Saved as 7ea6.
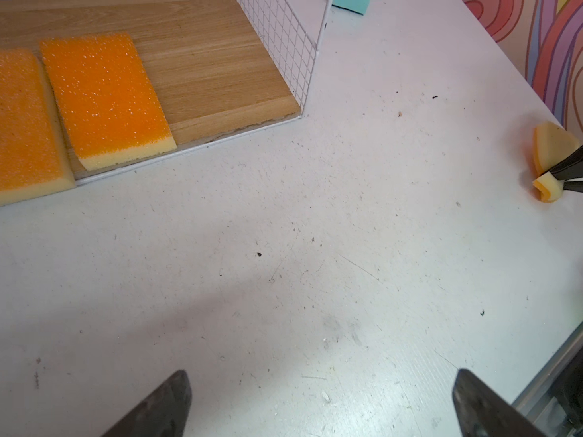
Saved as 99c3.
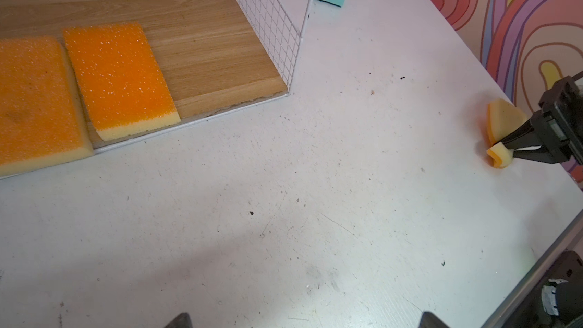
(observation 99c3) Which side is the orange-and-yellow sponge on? left
